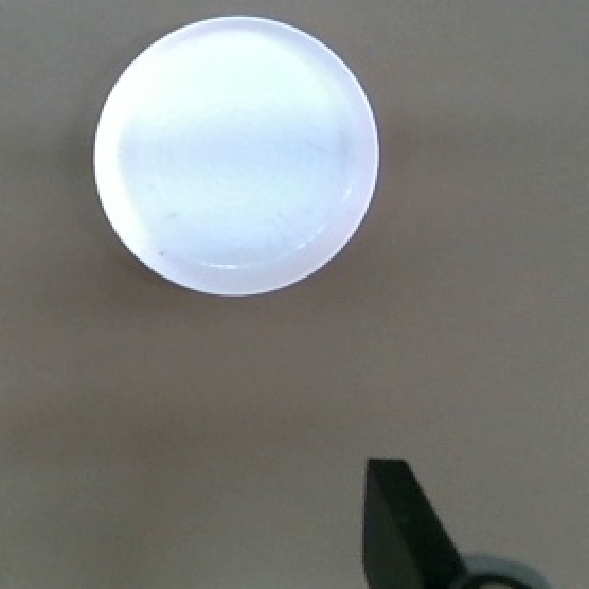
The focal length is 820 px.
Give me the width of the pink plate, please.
~0.186 m

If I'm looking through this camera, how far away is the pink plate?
~0.545 m

